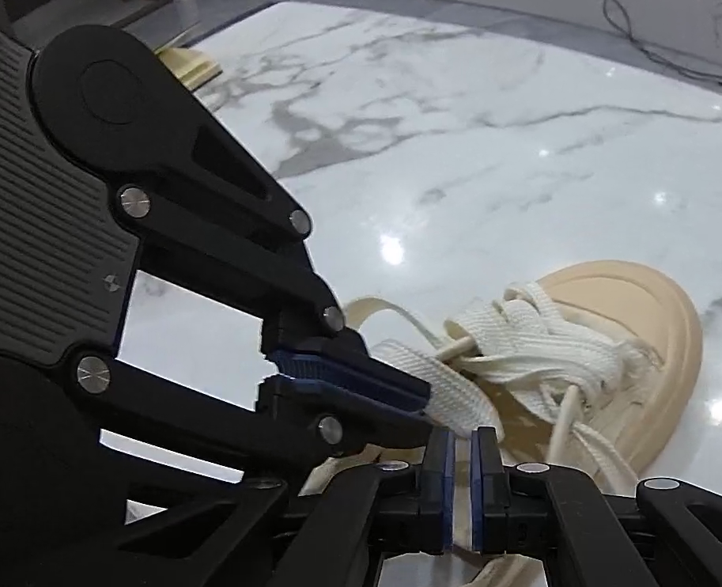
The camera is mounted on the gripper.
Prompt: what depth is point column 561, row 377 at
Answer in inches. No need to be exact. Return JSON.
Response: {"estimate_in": 8}

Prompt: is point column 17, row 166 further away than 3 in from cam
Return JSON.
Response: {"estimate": true}

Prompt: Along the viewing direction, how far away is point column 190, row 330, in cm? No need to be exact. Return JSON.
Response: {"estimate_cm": 38}

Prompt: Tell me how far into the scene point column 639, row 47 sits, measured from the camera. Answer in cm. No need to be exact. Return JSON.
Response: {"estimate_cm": 140}

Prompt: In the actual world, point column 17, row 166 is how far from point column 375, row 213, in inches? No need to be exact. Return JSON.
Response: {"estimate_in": 13}

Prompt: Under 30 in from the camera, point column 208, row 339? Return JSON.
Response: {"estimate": true}

